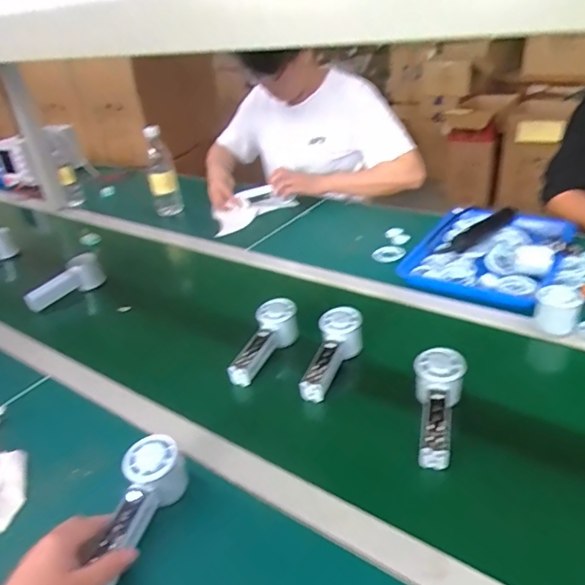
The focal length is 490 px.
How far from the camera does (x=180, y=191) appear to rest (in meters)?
1.31

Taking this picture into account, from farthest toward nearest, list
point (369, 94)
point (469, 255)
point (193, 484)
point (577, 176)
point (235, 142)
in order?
point (235, 142), point (369, 94), point (577, 176), point (469, 255), point (193, 484)

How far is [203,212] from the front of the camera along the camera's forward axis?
1360mm

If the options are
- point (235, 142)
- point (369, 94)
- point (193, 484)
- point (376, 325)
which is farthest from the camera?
point (235, 142)

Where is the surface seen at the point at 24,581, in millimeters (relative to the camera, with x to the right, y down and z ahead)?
(-219, 236, 404)

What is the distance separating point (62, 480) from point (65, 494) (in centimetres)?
2.2

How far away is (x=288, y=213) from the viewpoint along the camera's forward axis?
1262 mm

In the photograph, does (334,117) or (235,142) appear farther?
(235,142)

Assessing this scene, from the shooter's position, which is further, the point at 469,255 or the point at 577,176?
the point at 577,176

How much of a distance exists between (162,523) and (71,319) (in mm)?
637

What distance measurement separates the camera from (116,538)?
48.3 cm

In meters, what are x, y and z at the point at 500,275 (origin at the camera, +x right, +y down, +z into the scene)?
(0.365, -0.029, 0.869)

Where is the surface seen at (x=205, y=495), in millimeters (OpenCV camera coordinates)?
(-96, 223, 542)

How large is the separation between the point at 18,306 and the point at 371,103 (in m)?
1.03

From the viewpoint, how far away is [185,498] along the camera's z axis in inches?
21.34

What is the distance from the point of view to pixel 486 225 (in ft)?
3.28

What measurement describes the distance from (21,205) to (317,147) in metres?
0.92

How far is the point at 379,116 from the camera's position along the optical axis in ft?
4.15

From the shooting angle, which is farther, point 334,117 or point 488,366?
point 334,117

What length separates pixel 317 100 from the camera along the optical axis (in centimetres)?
127.9

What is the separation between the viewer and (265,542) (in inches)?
20.19

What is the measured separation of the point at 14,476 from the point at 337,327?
45.8 centimetres

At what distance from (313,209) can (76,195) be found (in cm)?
71.1
